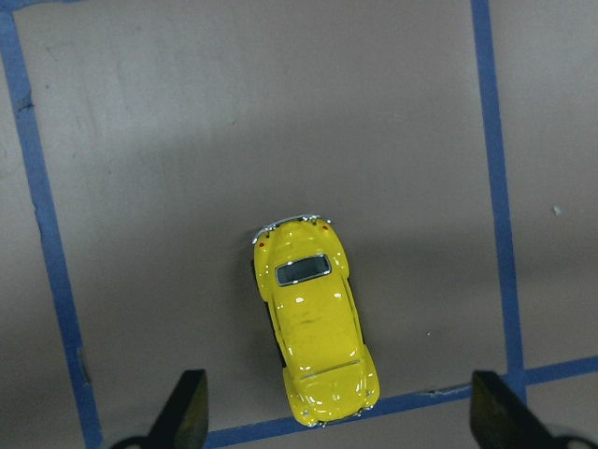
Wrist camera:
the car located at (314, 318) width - 4 centimeters
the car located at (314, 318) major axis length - 10 centimeters
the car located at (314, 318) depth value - 20 centimeters
